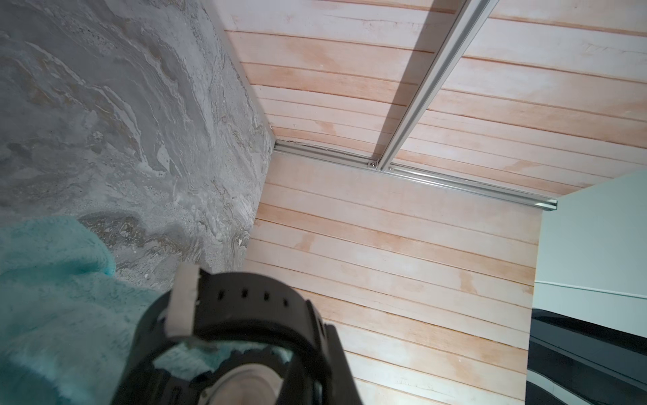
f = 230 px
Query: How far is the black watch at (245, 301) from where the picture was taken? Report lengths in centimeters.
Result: 7.0 cm.
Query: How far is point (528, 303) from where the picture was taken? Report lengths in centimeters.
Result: 70.9 cm.
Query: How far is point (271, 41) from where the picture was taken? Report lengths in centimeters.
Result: 41.1 cm.
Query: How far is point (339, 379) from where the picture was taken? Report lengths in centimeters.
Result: 6.5 cm.
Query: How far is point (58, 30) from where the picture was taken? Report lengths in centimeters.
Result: 18.2 cm.
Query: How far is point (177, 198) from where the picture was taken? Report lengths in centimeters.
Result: 35.0 cm.
